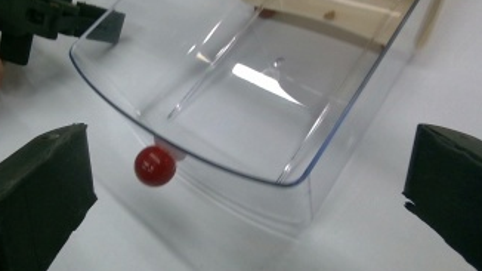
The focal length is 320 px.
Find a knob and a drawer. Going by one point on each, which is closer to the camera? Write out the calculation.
Knob: pixel (154, 165), depth ≈ 12.9 cm
Drawer: pixel (255, 107), depth ≈ 18.8 cm
Depths: 12.9 < 18.8
Answer: knob
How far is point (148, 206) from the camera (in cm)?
16.0
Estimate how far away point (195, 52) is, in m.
0.229
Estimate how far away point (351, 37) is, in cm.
21.0
